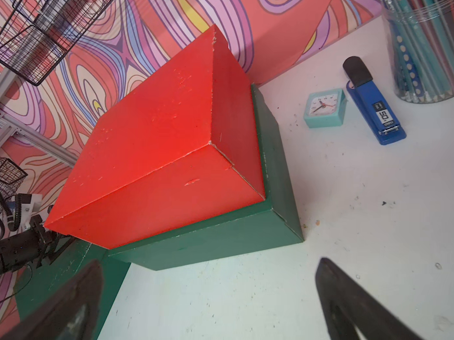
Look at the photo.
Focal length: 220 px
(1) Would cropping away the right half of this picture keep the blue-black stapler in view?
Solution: No
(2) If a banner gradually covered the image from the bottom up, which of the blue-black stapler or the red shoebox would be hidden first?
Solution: The red shoebox
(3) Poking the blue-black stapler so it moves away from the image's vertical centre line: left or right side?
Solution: Left
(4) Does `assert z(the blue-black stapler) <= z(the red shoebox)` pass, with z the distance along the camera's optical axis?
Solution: No
